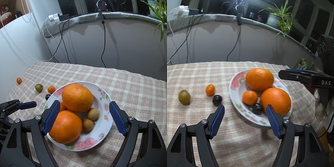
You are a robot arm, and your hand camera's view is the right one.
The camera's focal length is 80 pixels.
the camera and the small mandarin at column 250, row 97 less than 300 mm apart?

yes

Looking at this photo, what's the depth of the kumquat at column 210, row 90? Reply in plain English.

About 168 mm.

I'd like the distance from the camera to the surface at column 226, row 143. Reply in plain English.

Maybe 111 mm.

